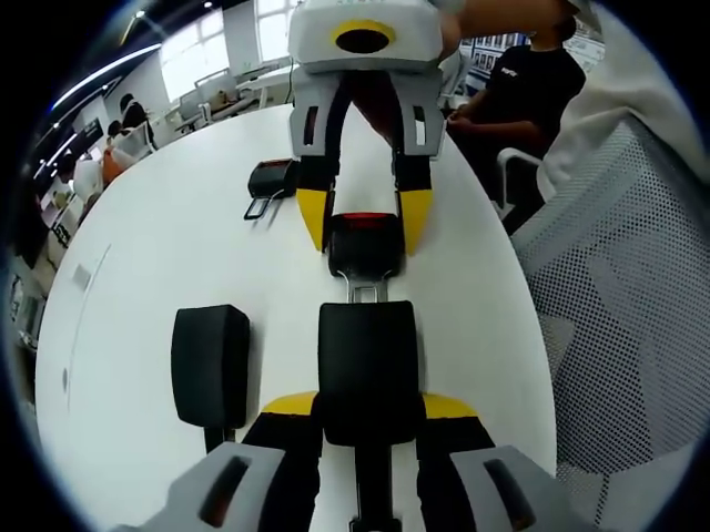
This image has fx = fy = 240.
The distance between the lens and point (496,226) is 19.4 cm.
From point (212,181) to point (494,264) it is 33.7 cm.
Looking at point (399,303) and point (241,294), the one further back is point (241,294).
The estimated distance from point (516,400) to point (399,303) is 10.2 cm.
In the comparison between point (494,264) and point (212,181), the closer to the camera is point (494,264).
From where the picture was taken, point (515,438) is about 10.2 cm away.
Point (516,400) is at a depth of 11.5 cm.
